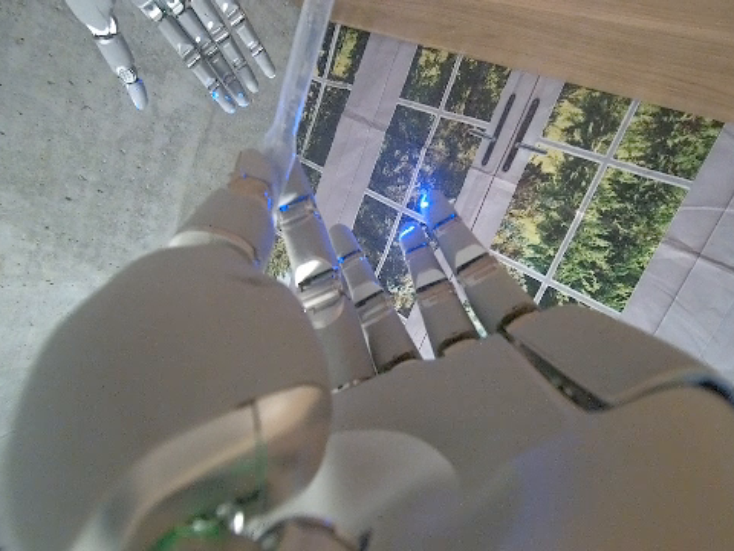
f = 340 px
[request] Under 270 mm from the camera, the spot at pixel (x=707, y=78)?
A) Yes
B) No
[reply] B
[request] Under 200 mm from the camera, the spot at pixel (x=710, y=172)?
A) No
B) Yes
[reply] A
[request] Under 300 mm from the camera, the spot at pixel (x=598, y=46)?
A) No
B) Yes
[reply] A
[request] Under 210 mm from the camera, the spot at pixel (x=704, y=81)?
A) Yes
B) No
[reply] B
[request] Under 300 mm from the camera, the spot at pixel (x=2, y=198)?
A) No
B) Yes
[reply] A
[request] Under 2000 mm from the camera, the spot at pixel (x=120, y=176)?
A) No
B) Yes
[reply] B
[request] What depth does the camera see the spot at pixel (x=487, y=120) at?
A) 936 mm
B) 436 mm
C) 297 mm
D) 639 mm
[reply] D
